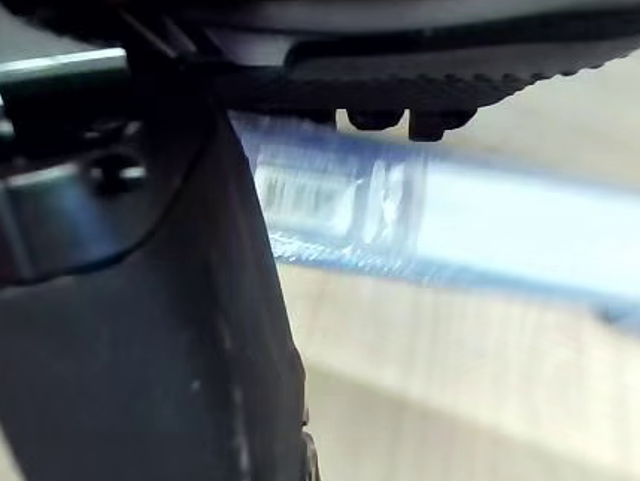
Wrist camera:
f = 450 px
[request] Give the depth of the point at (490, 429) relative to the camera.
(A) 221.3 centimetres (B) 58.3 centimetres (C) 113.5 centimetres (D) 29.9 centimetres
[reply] D
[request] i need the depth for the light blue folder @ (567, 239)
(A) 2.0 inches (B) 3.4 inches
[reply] B
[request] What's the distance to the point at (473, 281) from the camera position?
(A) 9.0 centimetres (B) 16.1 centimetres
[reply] A
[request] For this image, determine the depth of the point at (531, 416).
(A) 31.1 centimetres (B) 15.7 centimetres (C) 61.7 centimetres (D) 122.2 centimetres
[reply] A
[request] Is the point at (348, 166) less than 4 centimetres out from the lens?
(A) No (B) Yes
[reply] A
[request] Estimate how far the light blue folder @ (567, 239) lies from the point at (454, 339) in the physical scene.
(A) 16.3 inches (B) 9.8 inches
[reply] B
